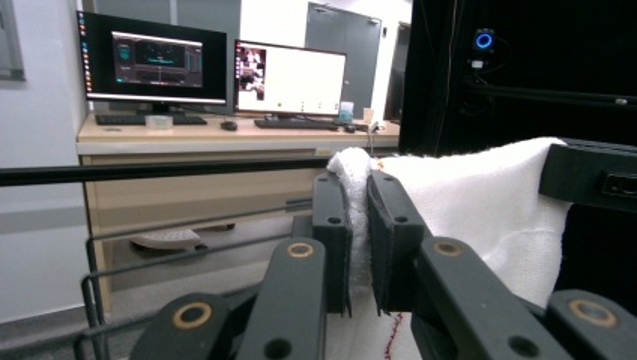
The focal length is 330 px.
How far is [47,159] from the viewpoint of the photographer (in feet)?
3.423

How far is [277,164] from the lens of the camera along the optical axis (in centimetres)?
113.7

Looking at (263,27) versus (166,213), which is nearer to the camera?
(166,213)

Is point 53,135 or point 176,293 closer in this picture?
point 53,135

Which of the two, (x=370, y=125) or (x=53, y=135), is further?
(x=370, y=125)

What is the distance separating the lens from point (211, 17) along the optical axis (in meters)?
1.764

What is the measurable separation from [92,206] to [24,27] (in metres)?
0.590

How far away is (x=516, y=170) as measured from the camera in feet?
0.435

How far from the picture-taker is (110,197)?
1.217 metres

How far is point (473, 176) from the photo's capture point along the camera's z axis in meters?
0.124

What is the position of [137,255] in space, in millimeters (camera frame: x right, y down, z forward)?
(-956, 399, 1708)

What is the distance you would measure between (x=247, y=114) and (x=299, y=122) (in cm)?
29.6

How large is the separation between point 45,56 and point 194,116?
65.4 cm

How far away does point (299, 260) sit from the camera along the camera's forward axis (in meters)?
0.068

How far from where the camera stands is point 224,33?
1.587 metres

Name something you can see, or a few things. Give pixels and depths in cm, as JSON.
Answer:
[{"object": "towel", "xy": [481, 203], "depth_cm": 12.2}]

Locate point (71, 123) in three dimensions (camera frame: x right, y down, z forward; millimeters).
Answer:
(-805, -184, 1051)

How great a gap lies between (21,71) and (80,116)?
259mm
